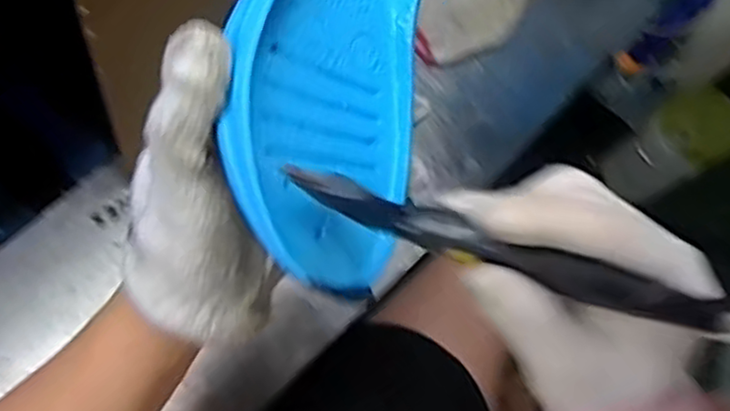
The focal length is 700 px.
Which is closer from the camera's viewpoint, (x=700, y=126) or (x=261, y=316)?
(x=261, y=316)

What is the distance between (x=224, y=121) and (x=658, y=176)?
632 mm

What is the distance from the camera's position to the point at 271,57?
27.6 cm

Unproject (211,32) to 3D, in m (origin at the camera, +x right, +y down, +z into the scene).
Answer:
(-0.057, -0.064, 0.251)

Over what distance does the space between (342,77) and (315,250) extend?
76 mm

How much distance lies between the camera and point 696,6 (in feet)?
2.104

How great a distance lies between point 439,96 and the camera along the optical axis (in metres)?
0.643

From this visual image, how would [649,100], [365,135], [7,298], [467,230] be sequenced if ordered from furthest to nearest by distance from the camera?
[649,100] > [7,298] > [365,135] > [467,230]

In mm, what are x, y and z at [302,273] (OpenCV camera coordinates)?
(-25, 26, 269)

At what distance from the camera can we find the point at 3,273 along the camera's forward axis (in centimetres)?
49.6

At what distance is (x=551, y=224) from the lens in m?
0.246

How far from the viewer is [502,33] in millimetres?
673

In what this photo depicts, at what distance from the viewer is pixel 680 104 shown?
0.723m

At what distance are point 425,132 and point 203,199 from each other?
376mm

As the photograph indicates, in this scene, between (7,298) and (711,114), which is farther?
(711,114)

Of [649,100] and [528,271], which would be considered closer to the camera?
[528,271]

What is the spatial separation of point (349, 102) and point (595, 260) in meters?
0.115

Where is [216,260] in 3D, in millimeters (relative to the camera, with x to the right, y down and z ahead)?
(-63, 23, 289)

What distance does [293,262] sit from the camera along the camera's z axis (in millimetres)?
267

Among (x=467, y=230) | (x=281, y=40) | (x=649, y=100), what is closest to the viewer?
(x=467, y=230)

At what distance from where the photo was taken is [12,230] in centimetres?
56.5

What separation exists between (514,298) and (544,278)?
0.012m

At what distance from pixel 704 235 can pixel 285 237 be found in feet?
5.187
